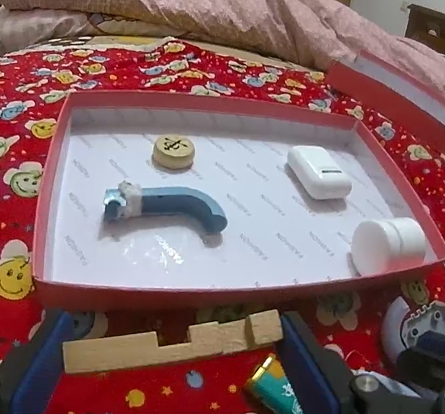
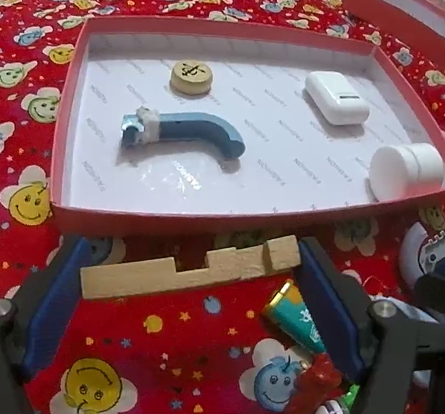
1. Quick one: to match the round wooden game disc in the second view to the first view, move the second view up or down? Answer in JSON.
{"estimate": "down"}
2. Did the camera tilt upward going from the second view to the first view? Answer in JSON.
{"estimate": "yes"}
